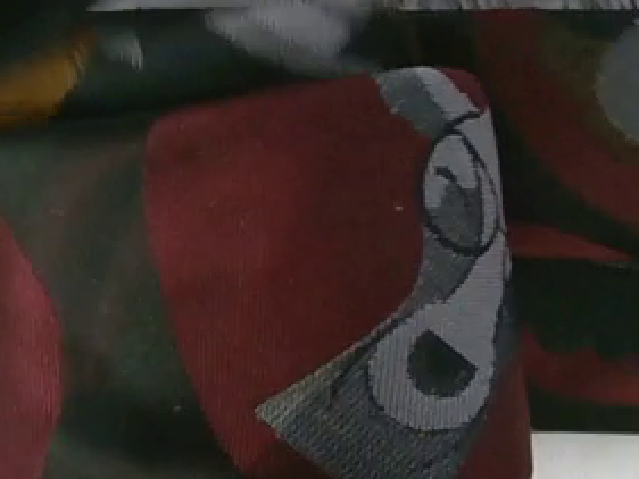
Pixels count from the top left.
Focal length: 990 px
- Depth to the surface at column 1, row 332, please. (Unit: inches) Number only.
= 4.2
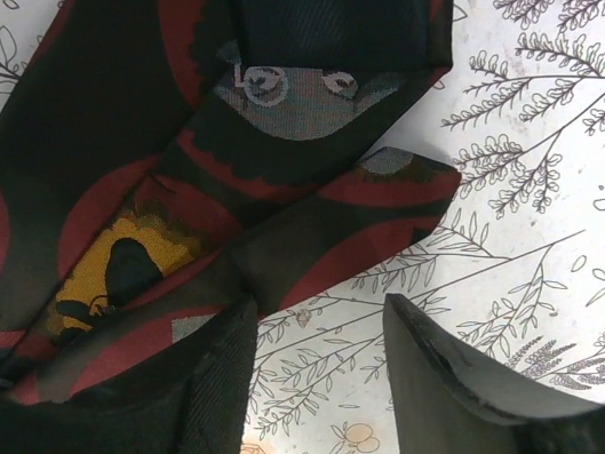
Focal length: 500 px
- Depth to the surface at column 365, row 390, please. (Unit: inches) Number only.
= 6.7
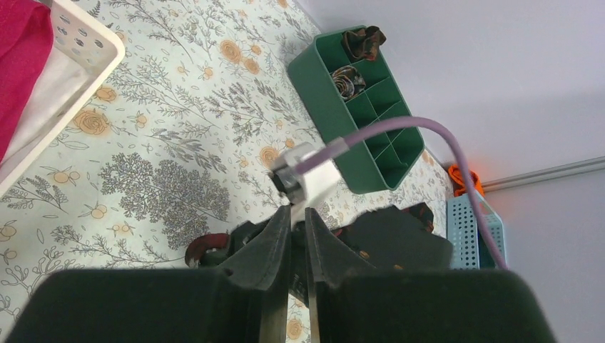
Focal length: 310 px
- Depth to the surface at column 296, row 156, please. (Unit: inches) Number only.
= 9.4
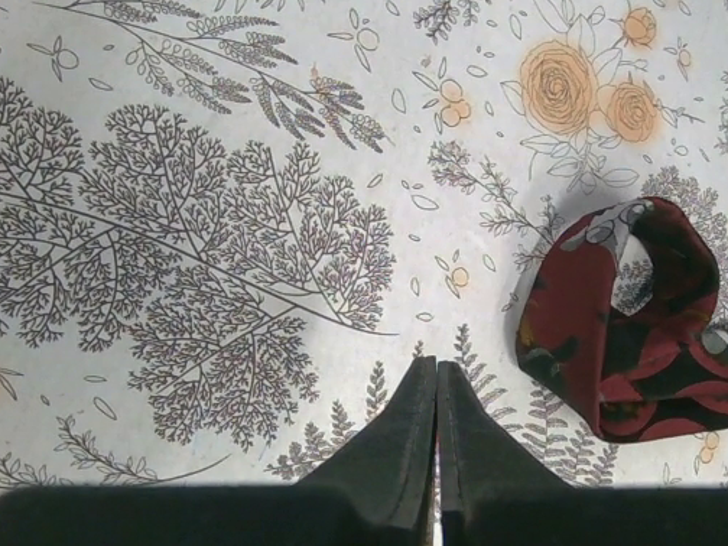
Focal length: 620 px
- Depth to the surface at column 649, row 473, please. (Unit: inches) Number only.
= 10.7
